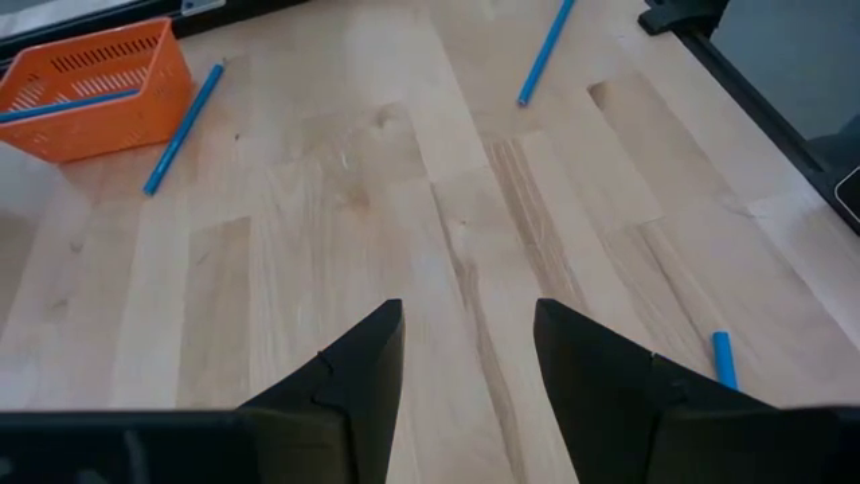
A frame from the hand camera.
What move in the plane at right angles to the fingers makes the tool tip face the blue pencil at pixel (67, 105) head-on (cm)? A rough figure will do. Leave out the unit. Count right and down as positive.
Answer: -33, -4
how much further forward from the gripper tips to the blue pencil at pixel (67, 105)
Use cm. A rough figure will do. Leave out the unit.
Answer: 29
